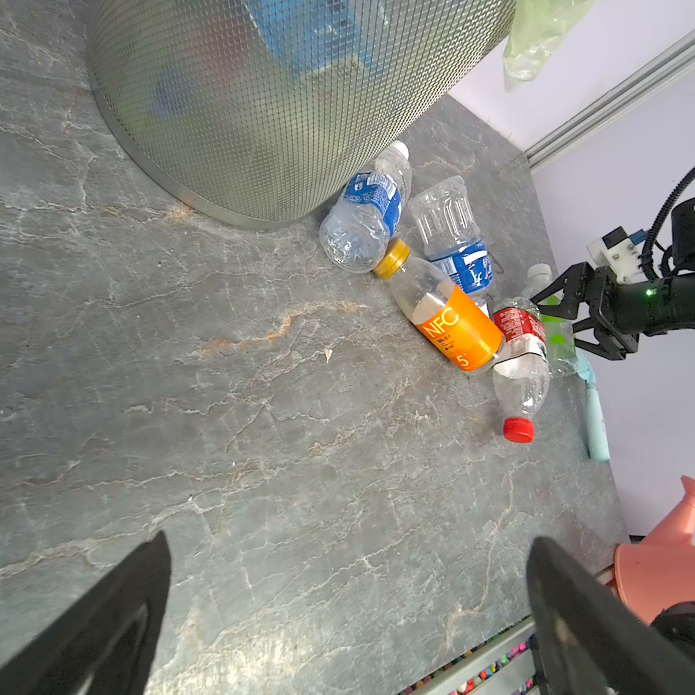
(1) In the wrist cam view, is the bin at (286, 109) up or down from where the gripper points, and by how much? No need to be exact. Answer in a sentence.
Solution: Offset is 10 centimeters up.
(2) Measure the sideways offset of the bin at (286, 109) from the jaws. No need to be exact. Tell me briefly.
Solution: Should be 3 centimeters to the left.
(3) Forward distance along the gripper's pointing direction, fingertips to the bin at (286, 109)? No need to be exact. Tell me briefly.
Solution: 20 centimeters more.
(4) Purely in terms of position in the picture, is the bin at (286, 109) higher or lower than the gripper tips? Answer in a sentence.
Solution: The bin at (286, 109) is higher in the picture.
